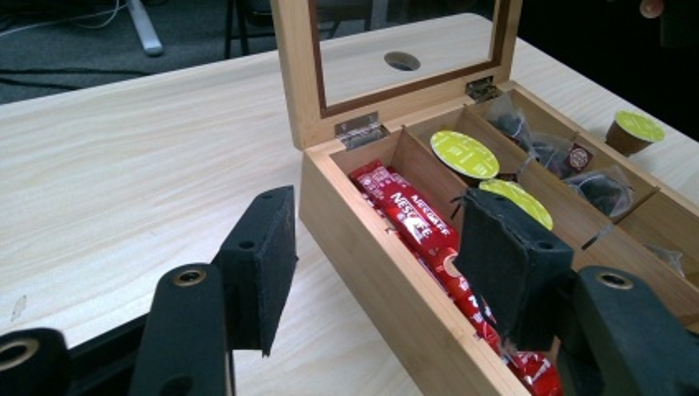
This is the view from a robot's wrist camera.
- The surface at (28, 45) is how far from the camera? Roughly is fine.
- The surface at (28, 45) sits about 1396 mm away.
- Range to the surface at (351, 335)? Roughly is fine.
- Around 237 mm.
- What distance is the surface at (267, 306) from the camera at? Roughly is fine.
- Depth: 77 mm.
